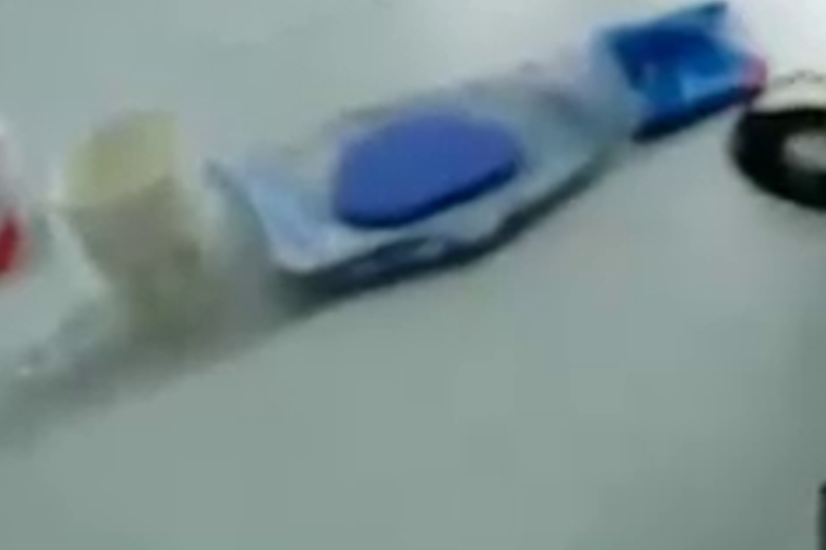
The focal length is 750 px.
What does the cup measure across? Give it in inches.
About 2.3 inches.
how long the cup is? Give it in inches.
About 3.9 inches.
